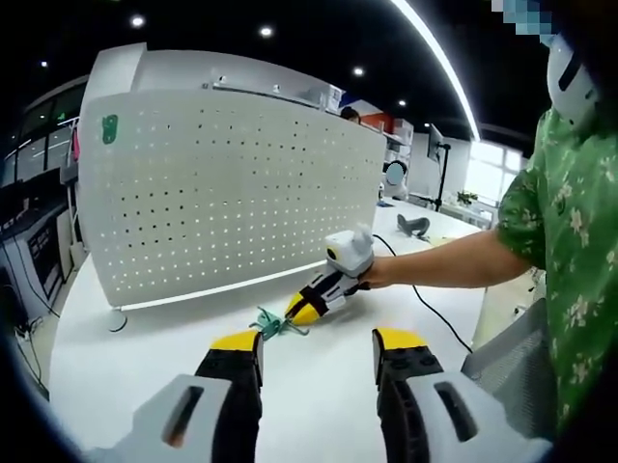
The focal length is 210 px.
How far into the scene is the hook @ <272, 322>, counting from the camera? No need to be exact.

12 in.

How far into the scene is the upright white perforated mounting plate @ <222, 193>, counting from the camera? No need to be exact.

12 in.

How far into the scene is the surface at <301, 190>, counting from the camera? No need to be exact.

16 in.

How far into the scene is the surface at <453, 228>, counting from the camera? No need to be exact.

46 in.

How far into the scene is the surface at <238, 179>, counting from the camera? No need to be exact.

13 in.

How far into the scene is the surface at <445, 223>, counting from the camera? No need to be exact.

50 in.

What distance separates the surface at <312, 235> from the camera? No need to be exact.

19 in.

How far from the camera would you say the surface at <342, 332> is? No need to be exact.

12 in.

